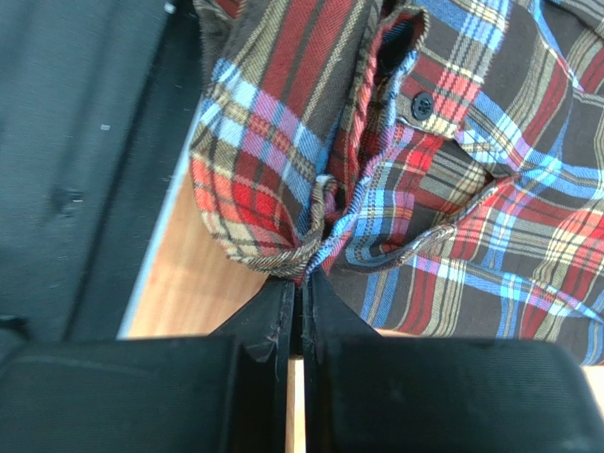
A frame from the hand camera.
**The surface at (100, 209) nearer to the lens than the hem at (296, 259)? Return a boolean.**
false

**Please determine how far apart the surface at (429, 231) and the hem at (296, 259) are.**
approximately 113 millimetres

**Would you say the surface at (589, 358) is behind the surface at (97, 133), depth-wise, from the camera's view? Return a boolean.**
true

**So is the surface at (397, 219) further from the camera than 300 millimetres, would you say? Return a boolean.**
false

